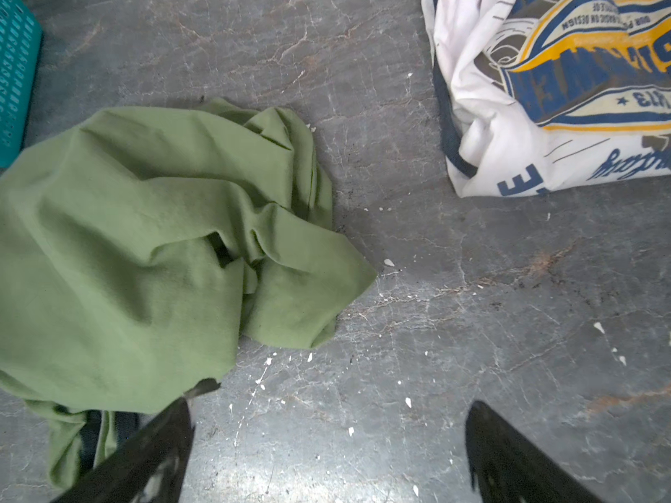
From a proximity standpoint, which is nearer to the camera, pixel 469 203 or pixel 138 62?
pixel 469 203

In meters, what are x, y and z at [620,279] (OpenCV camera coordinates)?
(0.218, 0.020, 0.220)

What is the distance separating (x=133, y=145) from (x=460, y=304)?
0.956 feet

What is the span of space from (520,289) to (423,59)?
222 mm

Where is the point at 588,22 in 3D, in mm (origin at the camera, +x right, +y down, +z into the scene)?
(196, -166, 222)

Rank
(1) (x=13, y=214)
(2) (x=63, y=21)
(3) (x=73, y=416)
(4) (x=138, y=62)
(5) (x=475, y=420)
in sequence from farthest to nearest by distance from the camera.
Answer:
(2) (x=63, y=21) > (4) (x=138, y=62) > (3) (x=73, y=416) > (1) (x=13, y=214) > (5) (x=475, y=420)

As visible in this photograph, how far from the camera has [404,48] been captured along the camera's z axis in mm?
286

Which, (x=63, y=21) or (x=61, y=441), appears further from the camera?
(x=63, y=21)

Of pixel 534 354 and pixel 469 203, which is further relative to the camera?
pixel 469 203

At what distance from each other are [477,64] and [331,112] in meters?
0.135

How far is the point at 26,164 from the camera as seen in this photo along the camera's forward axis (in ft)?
0.726

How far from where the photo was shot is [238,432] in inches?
9.23

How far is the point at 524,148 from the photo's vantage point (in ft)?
0.685

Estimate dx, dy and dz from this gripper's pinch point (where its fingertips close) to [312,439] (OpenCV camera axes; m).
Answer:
(-0.016, 0.091, 0.132)

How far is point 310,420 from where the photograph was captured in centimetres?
22.9

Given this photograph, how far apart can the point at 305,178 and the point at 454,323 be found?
17.4 centimetres

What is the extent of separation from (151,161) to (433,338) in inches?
10.52

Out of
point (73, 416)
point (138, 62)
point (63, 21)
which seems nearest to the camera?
point (73, 416)

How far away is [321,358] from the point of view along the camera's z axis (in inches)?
9.34

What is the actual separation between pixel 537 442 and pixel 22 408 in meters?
0.452

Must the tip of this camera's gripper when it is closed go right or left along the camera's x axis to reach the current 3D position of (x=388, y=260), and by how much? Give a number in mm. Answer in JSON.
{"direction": "right", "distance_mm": 48}

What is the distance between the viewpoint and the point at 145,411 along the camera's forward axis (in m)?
0.215

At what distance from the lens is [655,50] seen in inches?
9.06

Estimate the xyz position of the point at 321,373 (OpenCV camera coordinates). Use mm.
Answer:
(-12, 95, 235)

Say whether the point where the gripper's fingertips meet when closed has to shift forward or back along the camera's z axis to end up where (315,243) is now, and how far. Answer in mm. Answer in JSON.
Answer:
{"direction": "forward", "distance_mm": 131}

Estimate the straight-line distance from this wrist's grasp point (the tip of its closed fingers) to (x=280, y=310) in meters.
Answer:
0.141

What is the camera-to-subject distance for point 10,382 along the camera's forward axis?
0.668 feet
